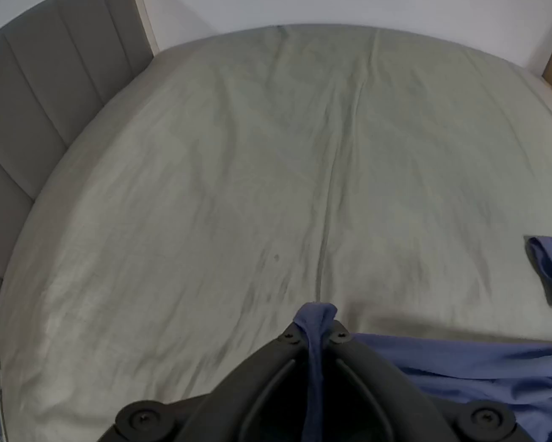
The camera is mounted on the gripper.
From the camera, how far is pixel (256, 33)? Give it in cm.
55
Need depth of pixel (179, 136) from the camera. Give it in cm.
30
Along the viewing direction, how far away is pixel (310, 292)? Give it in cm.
17
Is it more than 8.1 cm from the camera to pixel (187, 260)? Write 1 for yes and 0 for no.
1
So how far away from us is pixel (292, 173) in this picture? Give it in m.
0.24
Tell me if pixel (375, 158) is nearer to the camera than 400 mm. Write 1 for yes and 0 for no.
1
